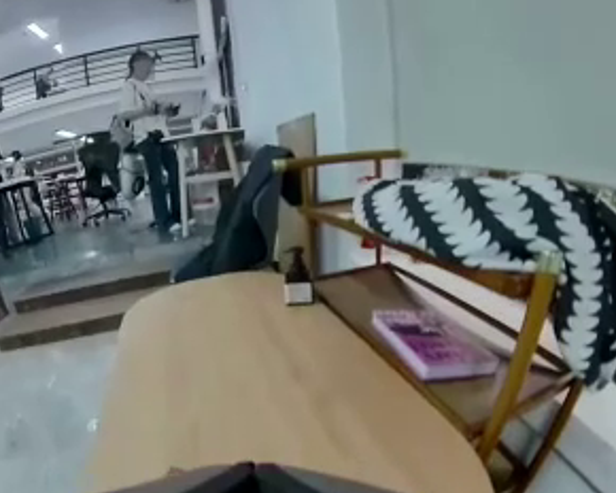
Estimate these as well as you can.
Seen from the camera, the pink book located at (434, 338) lies at a depth of 23 inches.
Measured from the camera, the closer of the long wooden table located at (258, 364) and the black-and-white stripy cloth located at (510, 232) is the black-and-white stripy cloth.
Behind the spot at (430, 400), at a greater camera distance, sits the spot at (394, 304), by 13 inches.
Of the two, the spot at (168, 109) and the wooden rack located at (519, 355), the one nearest the camera is the wooden rack located at (519, 355).
Measured in 3D, the distance from the long wooden table located at (258, 364) to the spot at (300, 20) is 60 inches.
In camera coordinates, the spot at (300, 20) has a depth of 55 inches.
In this image, the depth of the spot at (141, 396) is roughly 18 inches.
From the lens, the spot at (538, 260) is about 12 inches away.
